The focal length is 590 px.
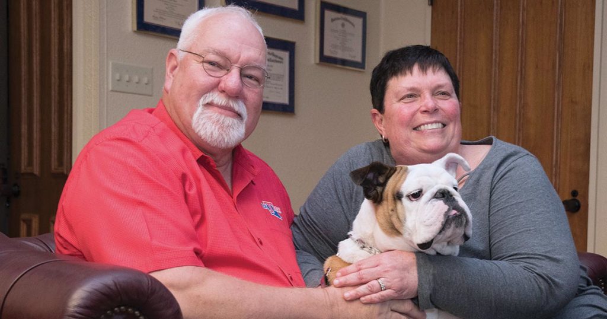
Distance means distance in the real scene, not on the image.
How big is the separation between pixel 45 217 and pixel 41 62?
31.1 inches

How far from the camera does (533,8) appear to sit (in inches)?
129

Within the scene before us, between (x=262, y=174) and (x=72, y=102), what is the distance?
4.40 feet

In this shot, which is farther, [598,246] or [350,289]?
[598,246]

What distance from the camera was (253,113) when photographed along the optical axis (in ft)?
5.67

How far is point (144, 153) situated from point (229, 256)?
1.07 feet

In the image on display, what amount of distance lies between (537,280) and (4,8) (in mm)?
3120

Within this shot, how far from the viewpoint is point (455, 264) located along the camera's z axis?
4.61 feet

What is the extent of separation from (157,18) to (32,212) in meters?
1.19

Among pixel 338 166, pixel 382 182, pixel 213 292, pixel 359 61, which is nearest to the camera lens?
pixel 213 292

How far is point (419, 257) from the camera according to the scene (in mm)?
1415

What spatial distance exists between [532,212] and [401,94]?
516mm

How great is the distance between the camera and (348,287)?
1422 mm

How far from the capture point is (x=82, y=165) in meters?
1.35

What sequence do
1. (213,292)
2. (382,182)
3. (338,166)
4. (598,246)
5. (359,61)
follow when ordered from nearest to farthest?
(213,292), (382,182), (338,166), (598,246), (359,61)

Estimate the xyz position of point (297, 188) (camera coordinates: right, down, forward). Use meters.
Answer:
(-0.04, 0.18, 3.64)

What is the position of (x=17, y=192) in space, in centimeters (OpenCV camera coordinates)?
(-155, 18, 318)

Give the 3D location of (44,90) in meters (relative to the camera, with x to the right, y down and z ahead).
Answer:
(-1.32, -0.35, 2.99)

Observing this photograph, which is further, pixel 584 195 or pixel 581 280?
pixel 584 195

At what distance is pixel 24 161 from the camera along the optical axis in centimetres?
312

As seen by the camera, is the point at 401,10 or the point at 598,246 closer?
the point at 598,246

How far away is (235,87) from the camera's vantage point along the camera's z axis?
1.61m

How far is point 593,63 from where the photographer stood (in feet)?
9.86
